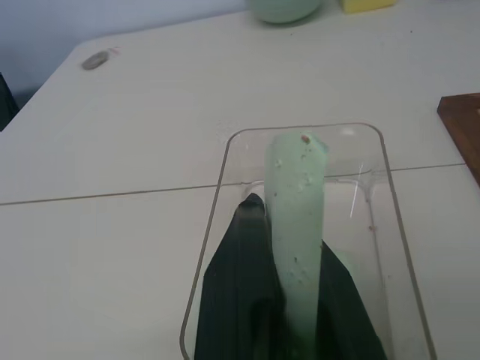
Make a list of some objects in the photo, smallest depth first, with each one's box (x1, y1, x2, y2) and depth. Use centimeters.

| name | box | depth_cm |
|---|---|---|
| brown wooden board | [437, 93, 480, 186] | 24.3 |
| gray oval object | [82, 50, 110, 70] | 52.4 |

